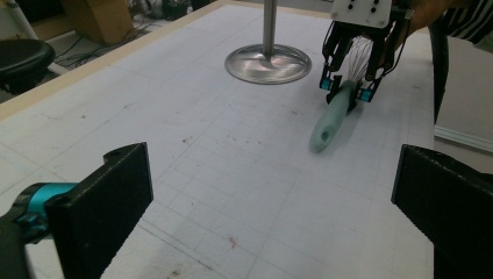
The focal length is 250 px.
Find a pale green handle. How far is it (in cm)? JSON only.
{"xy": [327, 126], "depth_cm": 28.5}
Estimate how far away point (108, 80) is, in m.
0.41
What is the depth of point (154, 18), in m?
2.44
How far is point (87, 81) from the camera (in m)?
0.41
